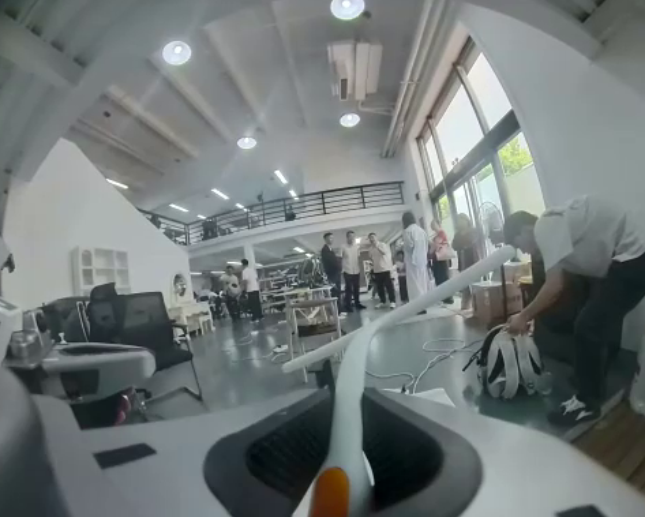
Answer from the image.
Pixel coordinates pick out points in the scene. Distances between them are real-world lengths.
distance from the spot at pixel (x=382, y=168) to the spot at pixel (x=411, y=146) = 1.2 m.
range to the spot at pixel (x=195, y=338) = 4.0 m.
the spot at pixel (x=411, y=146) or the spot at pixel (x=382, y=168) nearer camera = The spot at pixel (x=411, y=146).
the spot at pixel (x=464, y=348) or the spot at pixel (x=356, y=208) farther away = The spot at pixel (x=356, y=208).
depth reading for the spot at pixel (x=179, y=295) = 4.6 m.
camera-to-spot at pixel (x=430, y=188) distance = 4.7 m.
